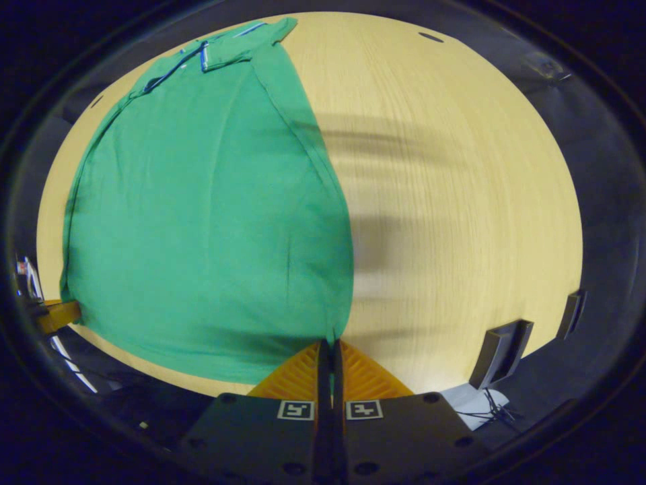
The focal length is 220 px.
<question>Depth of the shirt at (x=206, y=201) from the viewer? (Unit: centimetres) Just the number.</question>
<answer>13.1</answer>
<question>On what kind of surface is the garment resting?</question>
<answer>A light wood-grain tabletop</answer>
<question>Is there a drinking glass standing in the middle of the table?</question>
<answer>No, there is not.</answer>
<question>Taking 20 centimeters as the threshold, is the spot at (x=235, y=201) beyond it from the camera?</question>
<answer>No.</answer>
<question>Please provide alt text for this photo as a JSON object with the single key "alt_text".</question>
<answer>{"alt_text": "Wide-angle view from a gripper with orange fingers at the edge of a green shirt lying on a light wooden table."}</answer>
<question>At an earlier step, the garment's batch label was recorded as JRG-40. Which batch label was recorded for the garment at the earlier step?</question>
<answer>The batch label recorded for the garment was JRG-40.</answer>
